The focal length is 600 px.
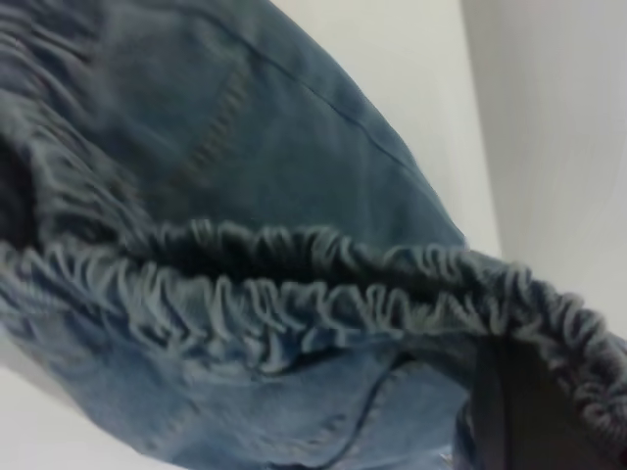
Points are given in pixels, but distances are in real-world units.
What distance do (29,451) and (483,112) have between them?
454 millimetres

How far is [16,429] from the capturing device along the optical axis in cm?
22.0

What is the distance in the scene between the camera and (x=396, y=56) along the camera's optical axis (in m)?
0.391

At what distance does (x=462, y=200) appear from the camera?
0.562 meters

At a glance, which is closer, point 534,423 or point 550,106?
point 534,423

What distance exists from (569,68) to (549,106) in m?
0.047

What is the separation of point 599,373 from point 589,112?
53.6cm

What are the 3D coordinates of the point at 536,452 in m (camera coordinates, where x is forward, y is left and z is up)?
(0.084, -0.030, -0.029)

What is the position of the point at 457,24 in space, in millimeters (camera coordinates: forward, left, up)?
(457, -103, 164)

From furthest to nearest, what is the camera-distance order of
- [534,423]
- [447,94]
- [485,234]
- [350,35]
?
[485,234] → [447,94] → [350,35] → [534,423]

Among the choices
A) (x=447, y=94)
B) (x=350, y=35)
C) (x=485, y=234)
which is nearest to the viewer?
(x=350, y=35)

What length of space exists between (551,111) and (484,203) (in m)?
0.108

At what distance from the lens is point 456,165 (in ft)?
1.718

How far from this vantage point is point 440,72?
45.1 cm

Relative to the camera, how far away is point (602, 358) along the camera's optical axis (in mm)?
109

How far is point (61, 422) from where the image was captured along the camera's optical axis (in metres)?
0.236

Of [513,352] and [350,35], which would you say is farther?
[350,35]

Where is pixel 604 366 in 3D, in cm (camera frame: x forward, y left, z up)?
(10.8, -5.1, -2.2)

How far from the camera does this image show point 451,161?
510 mm

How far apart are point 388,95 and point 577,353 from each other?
30.5 centimetres

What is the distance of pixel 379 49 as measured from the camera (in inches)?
14.61

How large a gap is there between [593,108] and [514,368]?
535 millimetres

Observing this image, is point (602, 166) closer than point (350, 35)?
No
